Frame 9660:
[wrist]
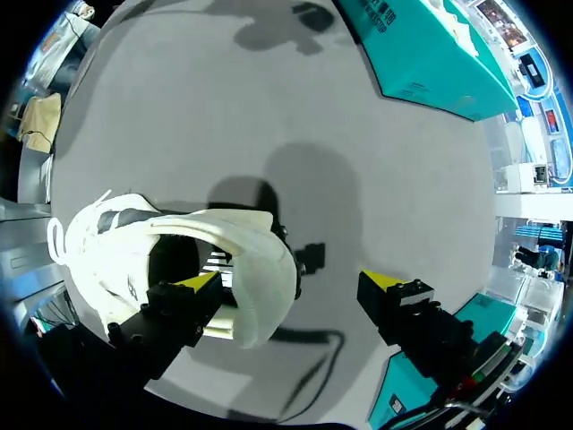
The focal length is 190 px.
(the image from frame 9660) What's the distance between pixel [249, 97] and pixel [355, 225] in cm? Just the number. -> 18.4
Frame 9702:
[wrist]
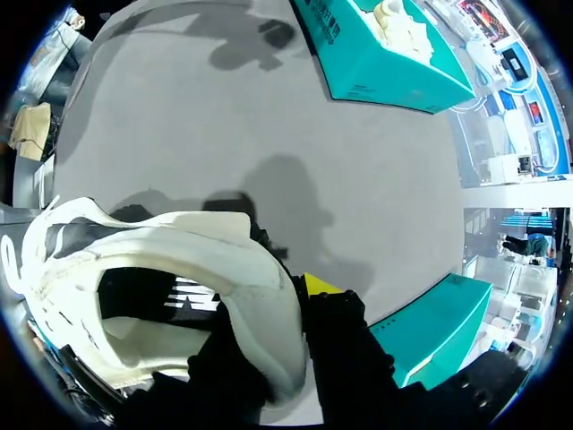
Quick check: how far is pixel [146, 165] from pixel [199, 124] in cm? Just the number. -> 9.9
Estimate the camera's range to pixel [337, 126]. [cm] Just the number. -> 27.0
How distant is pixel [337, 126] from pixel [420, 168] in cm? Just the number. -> 19.3
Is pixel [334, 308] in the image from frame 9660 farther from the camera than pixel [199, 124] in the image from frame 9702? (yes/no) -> no
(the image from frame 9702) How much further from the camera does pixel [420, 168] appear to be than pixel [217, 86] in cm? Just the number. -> 7.4
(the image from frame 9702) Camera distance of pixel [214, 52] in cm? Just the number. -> 22.9
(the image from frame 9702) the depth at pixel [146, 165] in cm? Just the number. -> 21.3
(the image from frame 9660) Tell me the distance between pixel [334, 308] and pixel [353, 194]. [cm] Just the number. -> 13.4
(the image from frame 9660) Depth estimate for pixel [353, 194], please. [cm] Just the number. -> 19.8
